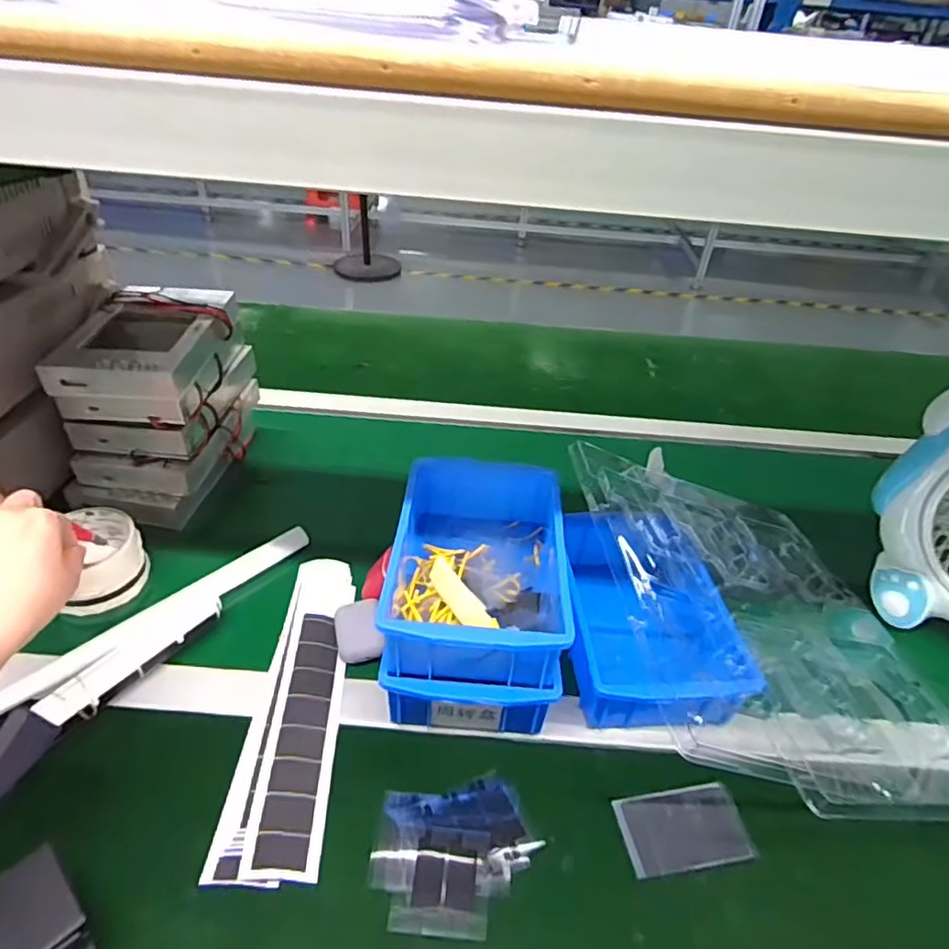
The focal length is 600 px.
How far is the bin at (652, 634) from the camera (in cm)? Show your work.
Endpoints: (662, 521), (662, 725)
True span: about 18.4 cm
Apparent span = 725 - 521 = 204 px
Depth = focal length * true span / apparent span = 600 * 18.4 / 204 = 54.1 cm
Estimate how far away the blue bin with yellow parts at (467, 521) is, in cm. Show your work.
Endpoints: (472, 459), (472, 682)
True span: about 18.4 cm
Apparent span = 682 - 459 = 223 px
Depth = focal length * true span / apparent span = 600 * 18.4 / 223 = 49.5 cm
